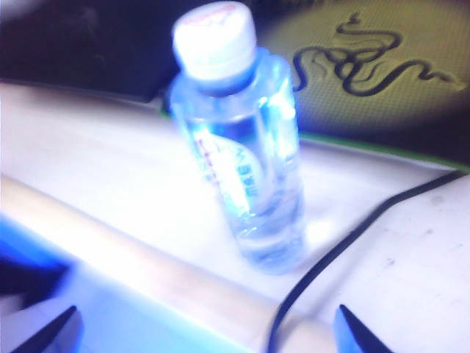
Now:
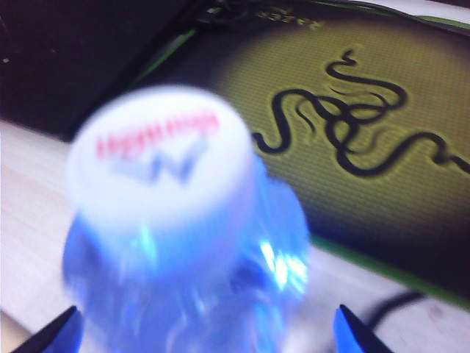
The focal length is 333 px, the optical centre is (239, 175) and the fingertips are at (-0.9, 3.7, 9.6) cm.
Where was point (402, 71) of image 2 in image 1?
[399, 20]
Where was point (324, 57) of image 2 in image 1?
[335, 21]
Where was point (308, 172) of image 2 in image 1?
[320, 98]
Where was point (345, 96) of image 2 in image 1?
[351, 45]
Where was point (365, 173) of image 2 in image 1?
[364, 93]
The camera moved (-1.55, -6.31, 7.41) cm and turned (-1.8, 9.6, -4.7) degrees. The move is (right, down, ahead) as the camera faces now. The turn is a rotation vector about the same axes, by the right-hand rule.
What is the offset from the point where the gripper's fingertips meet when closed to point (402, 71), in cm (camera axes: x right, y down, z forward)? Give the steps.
Same point in image 1: (399, 20)
Lens distortion: small
Without the rotation = (399, 20) rotated by (1.8, -9.6, 4.7) degrees = (348, 29)
Shift in x = 348 - 402 = -54 px
Pixels from centre = 348 - 239 = 109 px
Depth = (focal length × move right - pixels from centre × move ahead) / shift = (333 × (-1.55) - 109 × 7.41) / (-54) = (-516.15 - 807.69) / (-54) = -1323.84 / (-54) = 24.5 cm
Right of the camera = (x - centre x) × depth / focal length = (402 - 239) × 24.5 / 333 = 12.0 cm
Down from the camera = (y - centre y) × depth / focal length = (71 - 175) × 24.5 / 333 = -7.7 cm
From the fingertips = (right, down, depth) - fingertips = (12.0, -7.7, 24.5) - (-0.9, 3.7, 9.6) = (12.9, -11.4, 14.9) cm
Between the fingers? no
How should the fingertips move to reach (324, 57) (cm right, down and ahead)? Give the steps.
Same point in image 1: (335, 21)
Lens distortion: small
Without the rotation = (335, 21) rotated by (1.8, -9.6, 4.7) degrees = (290, 20)
Shift in y = 20 - 57 = -37 px
Pixels from centre = 20 - 175 = -155 px
Depth = (focal length × move down - pixels from centre × move ahead) / shift = (333 × (-6.31) - (-155) × 7.41) / (-37) = (-2101.23 - (-1148.55)) / (-37) = -952.68 / (-37) = 25.7 cm
Right of the camera = (x - centre x) × depth / focal length = (324 - 239) × 25.7 / 333 = 6.6 cm
Down from the camera = (y - centre y) × depth / focal length = (57 - 175) × 25.7 / 333 = -9.1 cm
From the fingertips = (right, down, depth) - fingertips = (6.6, -9.1, 25.7) - (-0.9, 3.7, 9.6) = (7.5, -12.8, 16.1) cm
Between the fingers? no
